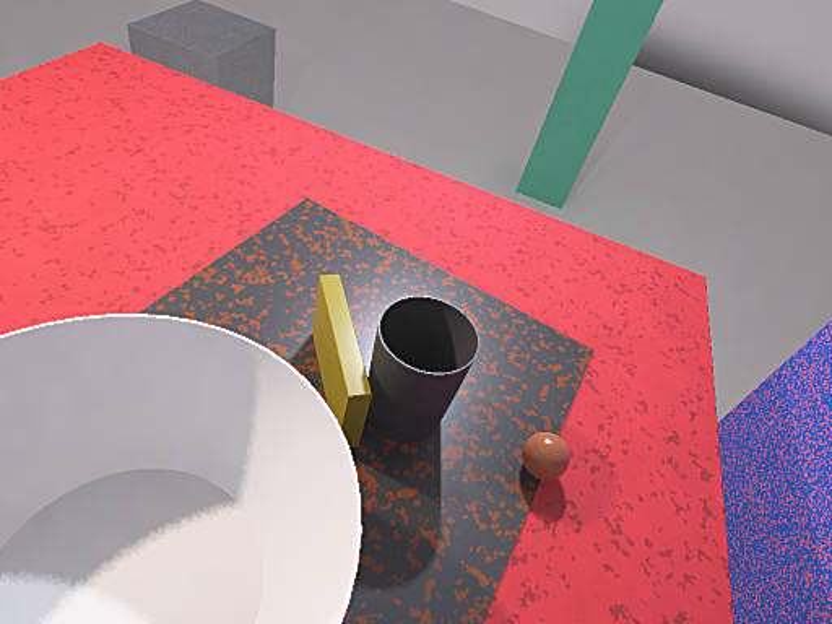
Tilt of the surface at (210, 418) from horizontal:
62 deg
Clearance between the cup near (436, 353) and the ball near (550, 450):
7 centimetres
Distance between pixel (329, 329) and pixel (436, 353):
9 centimetres
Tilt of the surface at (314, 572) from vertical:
26 deg
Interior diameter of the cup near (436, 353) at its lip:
7 centimetres
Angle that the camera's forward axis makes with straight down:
46 deg
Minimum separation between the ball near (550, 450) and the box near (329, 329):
13 centimetres
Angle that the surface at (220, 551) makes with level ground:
0 deg
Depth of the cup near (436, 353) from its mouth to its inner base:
10 centimetres
